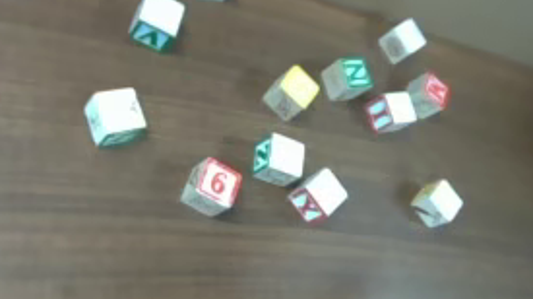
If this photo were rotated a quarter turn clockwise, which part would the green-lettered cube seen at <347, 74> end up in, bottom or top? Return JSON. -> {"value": "bottom"}
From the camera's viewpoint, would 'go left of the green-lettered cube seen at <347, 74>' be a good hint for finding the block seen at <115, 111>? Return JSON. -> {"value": "yes"}
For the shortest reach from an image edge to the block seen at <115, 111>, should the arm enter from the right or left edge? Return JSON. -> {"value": "left"}
